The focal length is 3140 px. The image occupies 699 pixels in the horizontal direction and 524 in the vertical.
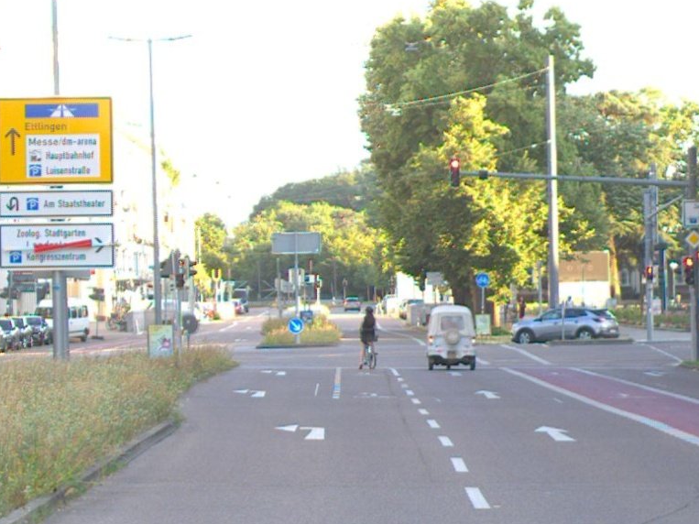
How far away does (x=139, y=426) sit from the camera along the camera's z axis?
33011 mm

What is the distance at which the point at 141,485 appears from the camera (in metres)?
28.3

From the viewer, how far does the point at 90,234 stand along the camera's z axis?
53.4m

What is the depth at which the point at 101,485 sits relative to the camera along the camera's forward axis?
25.6 meters
